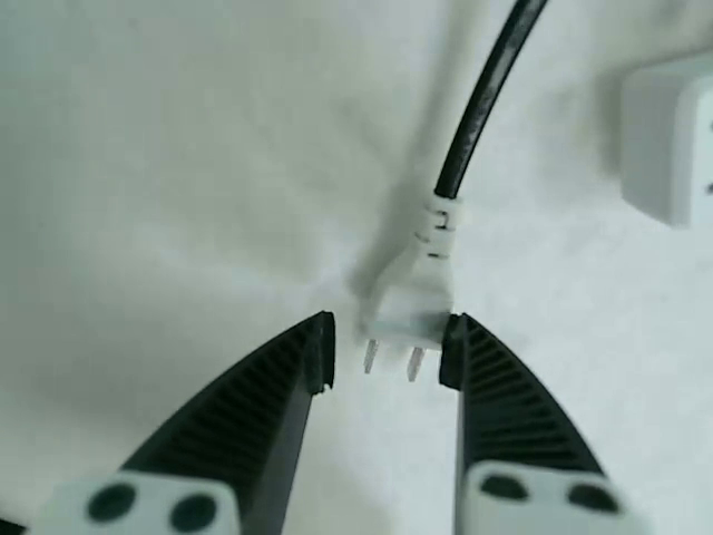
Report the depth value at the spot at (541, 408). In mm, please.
Somewhere near 94 millimeters.
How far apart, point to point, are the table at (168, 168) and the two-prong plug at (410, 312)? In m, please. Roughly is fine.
Straight line: 0.07 meters.
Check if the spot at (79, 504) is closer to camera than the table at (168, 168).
Yep.
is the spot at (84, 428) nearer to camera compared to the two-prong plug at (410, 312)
Nope.
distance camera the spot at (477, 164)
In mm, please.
It's 118 millimeters away.
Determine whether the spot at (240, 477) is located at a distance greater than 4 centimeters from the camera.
Yep.
